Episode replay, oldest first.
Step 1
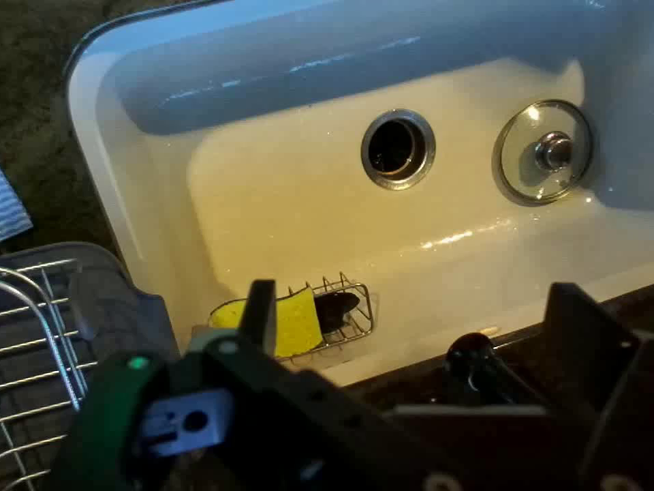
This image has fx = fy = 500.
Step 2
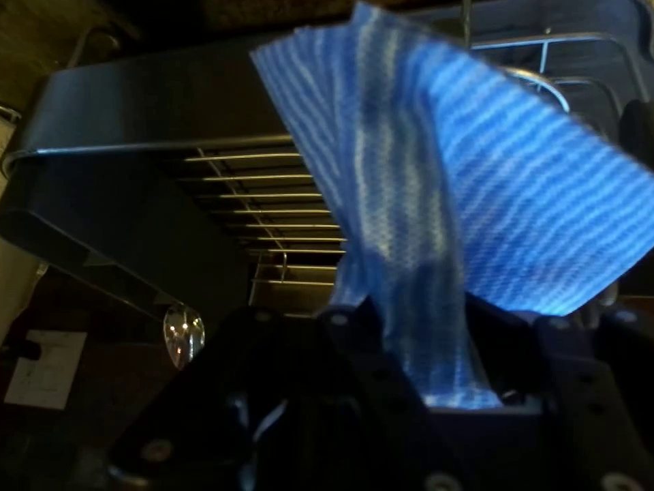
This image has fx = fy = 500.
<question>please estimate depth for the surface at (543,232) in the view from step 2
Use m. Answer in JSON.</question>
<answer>{"answer_m": 0.153}</answer>
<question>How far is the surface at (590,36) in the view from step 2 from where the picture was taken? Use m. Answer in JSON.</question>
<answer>{"answer_m": 0.253}</answer>
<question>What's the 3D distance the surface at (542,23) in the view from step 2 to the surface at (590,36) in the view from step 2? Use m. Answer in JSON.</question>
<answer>{"answer_m": 0.024}</answer>
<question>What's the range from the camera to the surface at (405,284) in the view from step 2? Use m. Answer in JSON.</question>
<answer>{"answer_m": 0.134}</answer>
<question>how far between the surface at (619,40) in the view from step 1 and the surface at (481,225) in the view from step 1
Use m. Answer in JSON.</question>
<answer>{"answer_m": 0.311}</answer>
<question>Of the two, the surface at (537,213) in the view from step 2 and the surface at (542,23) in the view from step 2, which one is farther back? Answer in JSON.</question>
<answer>{"answer": "surface at (542,23) in the view from step 2"}</answer>
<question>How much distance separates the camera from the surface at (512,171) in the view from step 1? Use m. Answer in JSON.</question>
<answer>{"answer_m": 0.794}</answer>
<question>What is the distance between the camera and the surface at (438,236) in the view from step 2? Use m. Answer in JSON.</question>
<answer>{"answer_m": 0.133}</answer>
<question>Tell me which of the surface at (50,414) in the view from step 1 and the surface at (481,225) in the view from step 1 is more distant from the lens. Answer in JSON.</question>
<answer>{"answer": "surface at (481,225) in the view from step 1"}</answer>
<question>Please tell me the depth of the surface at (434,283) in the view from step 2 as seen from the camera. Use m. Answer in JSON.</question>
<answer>{"answer_m": 0.133}</answer>
